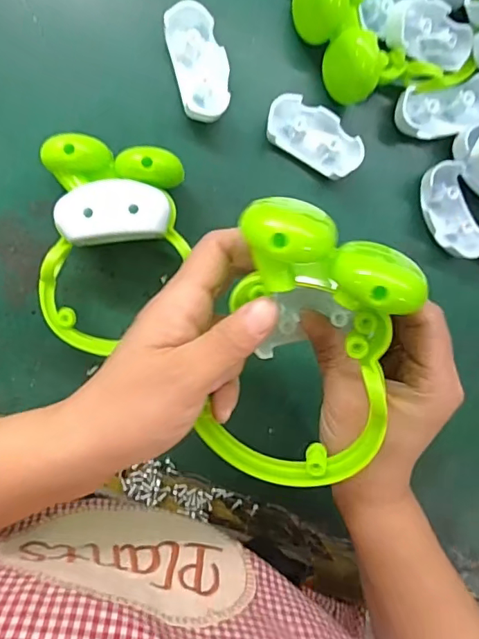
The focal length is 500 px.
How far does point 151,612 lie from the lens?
8.30 inches

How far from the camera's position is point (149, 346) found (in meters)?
0.209

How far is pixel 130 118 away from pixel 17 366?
18.5cm

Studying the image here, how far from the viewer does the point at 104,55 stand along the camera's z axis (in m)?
0.328

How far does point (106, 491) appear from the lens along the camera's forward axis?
1.142 ft

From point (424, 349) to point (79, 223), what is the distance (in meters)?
0.202

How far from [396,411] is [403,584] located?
0.318ft

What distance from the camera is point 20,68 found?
12.76 inches

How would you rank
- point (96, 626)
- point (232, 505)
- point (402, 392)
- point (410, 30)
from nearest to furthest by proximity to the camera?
point (96, 626), point (402, 392), point (410, 30), point (232, 505)

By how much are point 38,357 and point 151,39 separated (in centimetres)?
22.5

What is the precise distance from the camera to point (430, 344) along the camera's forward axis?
9.31 inches

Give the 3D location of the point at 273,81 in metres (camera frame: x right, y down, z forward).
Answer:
(0.023, -0.164, 0.343)

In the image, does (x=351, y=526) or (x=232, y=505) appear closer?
(x=351, y=526)

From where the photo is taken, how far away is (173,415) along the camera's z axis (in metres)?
0.206

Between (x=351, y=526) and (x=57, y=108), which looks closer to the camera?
(x=351, y=526)

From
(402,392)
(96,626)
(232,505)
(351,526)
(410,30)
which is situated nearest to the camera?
(96,626)

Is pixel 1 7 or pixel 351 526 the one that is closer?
pixel 351 526

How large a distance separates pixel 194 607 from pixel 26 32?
1.155ft

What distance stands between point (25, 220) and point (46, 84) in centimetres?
9.0

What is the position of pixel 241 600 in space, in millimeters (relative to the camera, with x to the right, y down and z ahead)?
(1, 140, 245)

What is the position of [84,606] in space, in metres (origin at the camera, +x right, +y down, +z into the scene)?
(-0.062, 0.114, 0.196)

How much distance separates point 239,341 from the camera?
0.709 ft

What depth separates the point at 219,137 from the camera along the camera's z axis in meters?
0.343
